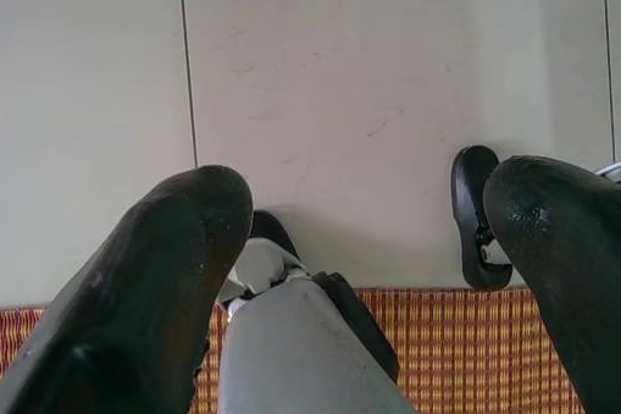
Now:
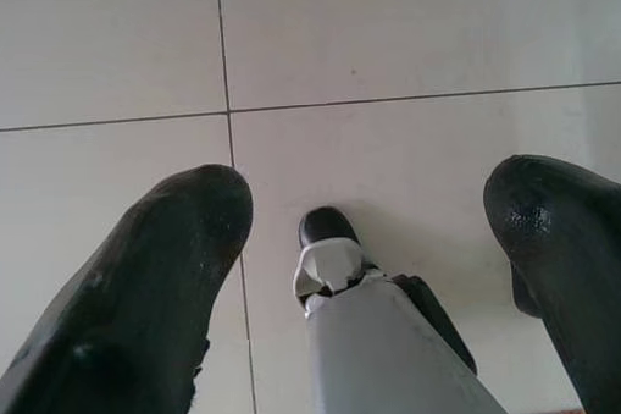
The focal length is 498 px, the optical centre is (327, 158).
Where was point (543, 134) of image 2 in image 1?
[500, 10]
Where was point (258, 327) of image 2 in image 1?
hidden
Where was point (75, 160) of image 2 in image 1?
[23, 20]
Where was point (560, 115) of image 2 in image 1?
out of view
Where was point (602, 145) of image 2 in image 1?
[556, 24]
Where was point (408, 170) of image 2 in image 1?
[366, 41]
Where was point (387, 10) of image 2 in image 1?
out of view
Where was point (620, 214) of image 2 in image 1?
on the gripper
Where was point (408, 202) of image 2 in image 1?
[366, 73]
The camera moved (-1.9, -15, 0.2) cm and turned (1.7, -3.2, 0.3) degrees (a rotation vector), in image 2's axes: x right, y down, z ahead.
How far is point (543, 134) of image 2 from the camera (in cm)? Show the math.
In image 1: (500, 10)
Lens distortion: small
Without the rotation = (500, 10) rotated by (-1.7, 3.2, -0.3) degrees = (529, 22)
Shift in y = 22 - 134 = -112 px
Pixels from centre = 22 - 158 = -136 px
Depth = (focal length · move down - pixels from centre · move ahead) / shift = (498 · (-15) - (-136) · 0.2) / (-112) = (-7470 - (-27.2)) / (-112) = -7442.8 / (-112) = 66.5 cm
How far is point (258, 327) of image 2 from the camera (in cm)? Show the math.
In image 1: hidden, so can't triangulate
Depth ≈ 65.0 cm
